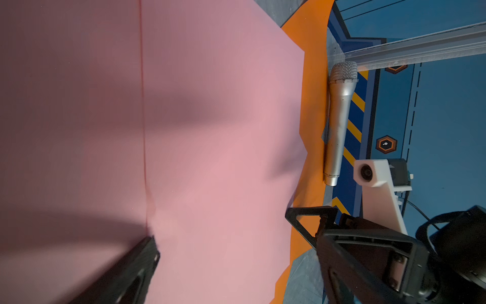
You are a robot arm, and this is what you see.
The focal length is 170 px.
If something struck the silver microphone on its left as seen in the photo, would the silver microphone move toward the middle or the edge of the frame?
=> The edge.
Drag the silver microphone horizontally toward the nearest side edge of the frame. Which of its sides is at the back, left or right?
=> Left.
